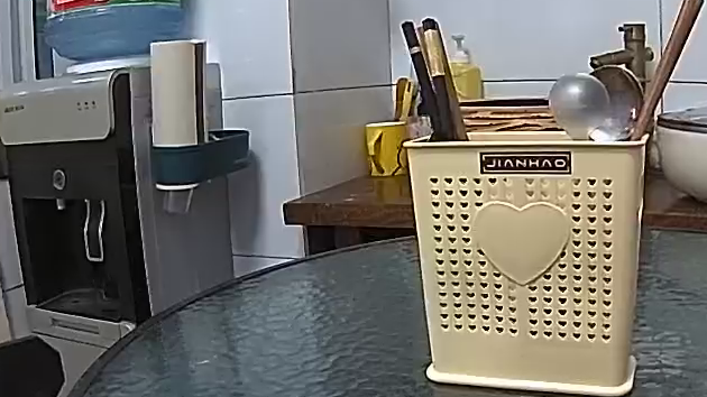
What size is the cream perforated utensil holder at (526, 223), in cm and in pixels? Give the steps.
True span ~ 13.3 cm
Edge pixels: (420, 255), (636, 266)
Span in the image = sqrt((636 - 420)**2 + (266 - 255)**2) = 216 px
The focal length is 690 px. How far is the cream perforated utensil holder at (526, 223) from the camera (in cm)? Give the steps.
Distance = focal length * true span / span in the image = 690 * 13.3 / 216 = 42.5 cm
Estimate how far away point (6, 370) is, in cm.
14.4
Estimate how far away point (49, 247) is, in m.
1.136
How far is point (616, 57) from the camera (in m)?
1.247
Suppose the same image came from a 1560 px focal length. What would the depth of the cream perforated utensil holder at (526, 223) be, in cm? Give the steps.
Distance = focal length * true span / span in the image = 1560 * 13.3 / 216 = 96.1 cm
